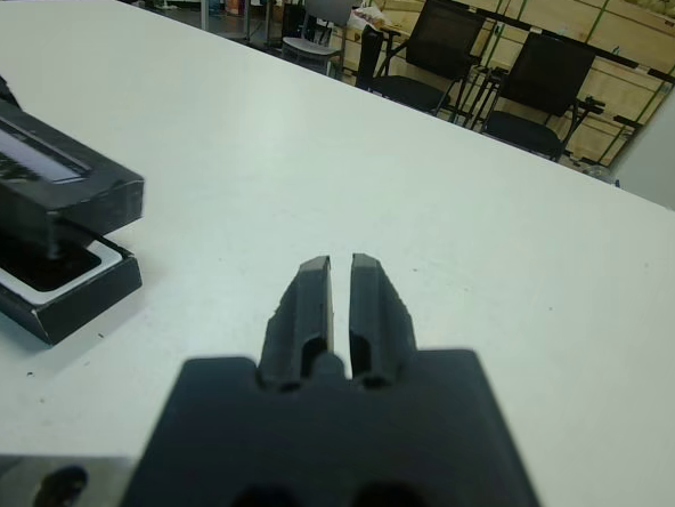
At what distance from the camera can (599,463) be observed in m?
0.156

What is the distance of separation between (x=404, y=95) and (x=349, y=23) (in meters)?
0.762

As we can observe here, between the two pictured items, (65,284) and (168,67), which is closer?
(65,284)

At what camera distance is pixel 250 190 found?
28.1 centimetres

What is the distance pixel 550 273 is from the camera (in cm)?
27.7

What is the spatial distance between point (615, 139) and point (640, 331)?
2.500 metres

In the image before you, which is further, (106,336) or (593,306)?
(593,306)

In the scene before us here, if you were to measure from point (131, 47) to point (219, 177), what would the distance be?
387 mm

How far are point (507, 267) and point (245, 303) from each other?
206mm

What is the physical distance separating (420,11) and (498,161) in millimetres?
2477

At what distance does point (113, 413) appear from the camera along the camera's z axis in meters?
0.129

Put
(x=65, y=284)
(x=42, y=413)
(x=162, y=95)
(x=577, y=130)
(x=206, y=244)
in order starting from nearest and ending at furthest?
(x=42, y=413), (x=65, y=284), (x=206, y=244), (x=162, y=95), (x=577, y=130)

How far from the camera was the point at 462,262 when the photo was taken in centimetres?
26.4

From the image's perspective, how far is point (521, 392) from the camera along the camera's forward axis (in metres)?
0.180

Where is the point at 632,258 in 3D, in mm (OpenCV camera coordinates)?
(288, 5, 327)

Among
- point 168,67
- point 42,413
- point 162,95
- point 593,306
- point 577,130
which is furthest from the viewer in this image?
point 577,130

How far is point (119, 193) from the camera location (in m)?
0.156

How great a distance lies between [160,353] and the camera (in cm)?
15.4

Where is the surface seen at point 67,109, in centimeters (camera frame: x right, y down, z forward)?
(-25.4, -13.6, 32.5)

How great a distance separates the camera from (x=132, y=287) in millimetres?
174

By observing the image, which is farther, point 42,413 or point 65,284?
point 65,284

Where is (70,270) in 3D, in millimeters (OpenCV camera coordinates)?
(-120, 7, 151)

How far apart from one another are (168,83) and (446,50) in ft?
7.321
